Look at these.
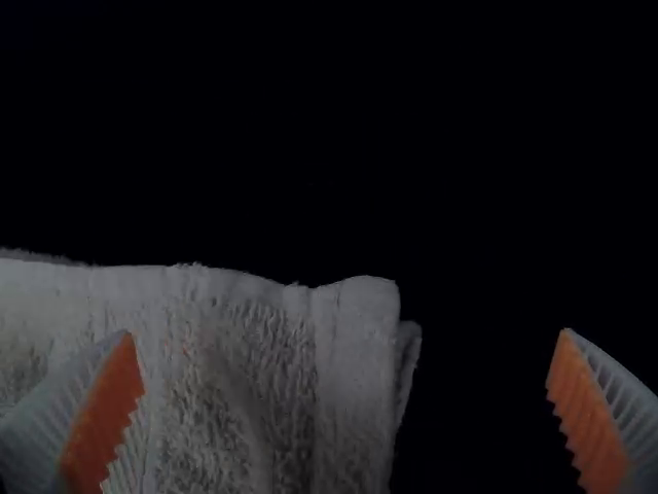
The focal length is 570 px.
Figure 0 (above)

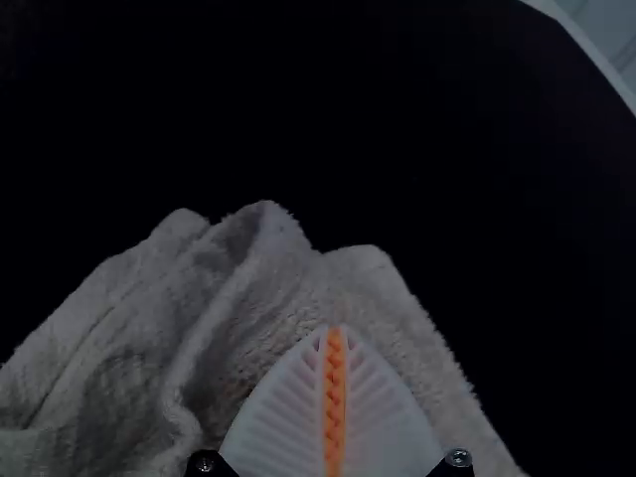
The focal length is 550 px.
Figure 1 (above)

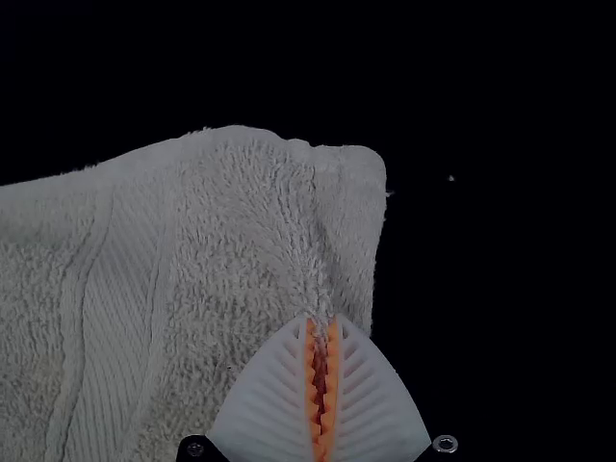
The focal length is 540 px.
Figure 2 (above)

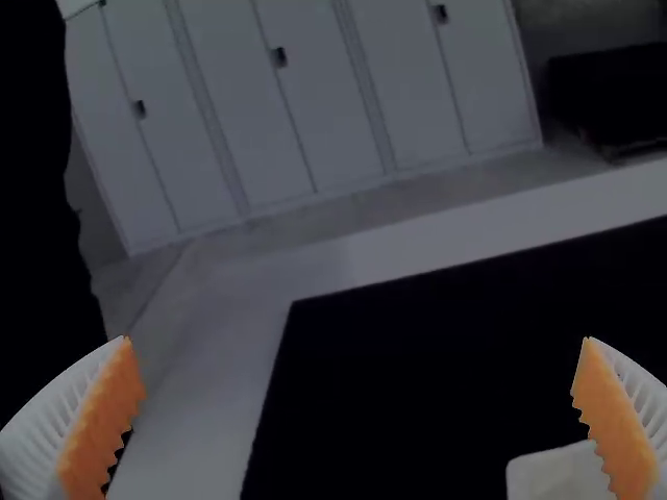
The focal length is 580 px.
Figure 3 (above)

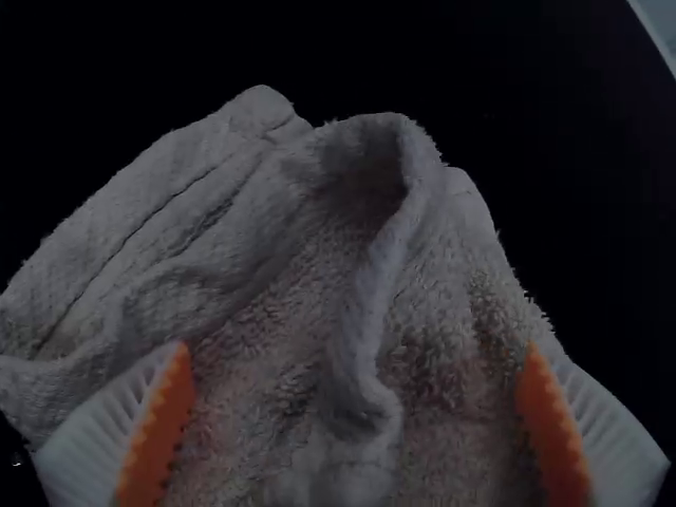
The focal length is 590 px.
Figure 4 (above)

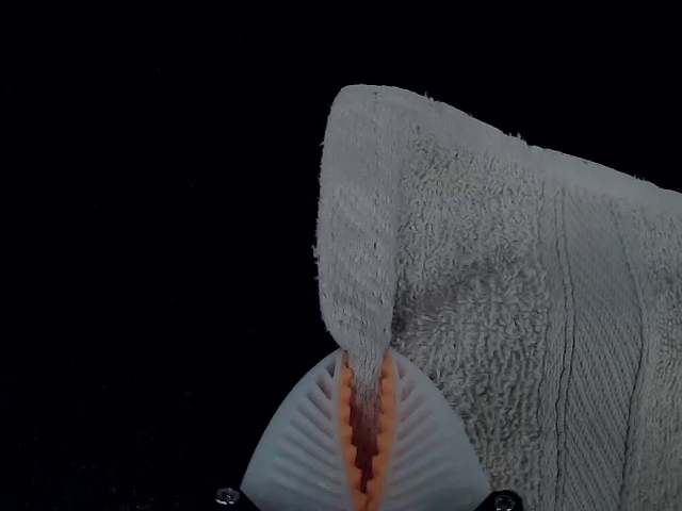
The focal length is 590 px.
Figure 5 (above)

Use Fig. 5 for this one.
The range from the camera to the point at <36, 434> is 12 centimeters.
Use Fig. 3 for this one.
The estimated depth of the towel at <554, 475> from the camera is 44 centimeters.
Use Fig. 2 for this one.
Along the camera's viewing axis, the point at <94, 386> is 14 centimeters out.
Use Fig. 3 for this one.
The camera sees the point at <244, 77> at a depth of 341 centimeters.
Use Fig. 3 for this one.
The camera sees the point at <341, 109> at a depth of 350 centimeters.
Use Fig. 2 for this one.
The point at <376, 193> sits 17 centimeters from the camera.
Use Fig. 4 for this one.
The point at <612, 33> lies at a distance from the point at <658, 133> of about 13 centimeters.
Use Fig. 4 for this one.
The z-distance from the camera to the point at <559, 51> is 34 centimeters.
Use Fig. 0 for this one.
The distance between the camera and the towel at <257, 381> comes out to 13 centimeters.
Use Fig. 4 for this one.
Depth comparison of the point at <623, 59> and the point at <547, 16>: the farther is the point at <623, 59>.
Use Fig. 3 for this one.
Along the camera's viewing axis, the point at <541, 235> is 88 centimeters out.
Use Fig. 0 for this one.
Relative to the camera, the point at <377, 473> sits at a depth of 11 centimeters.
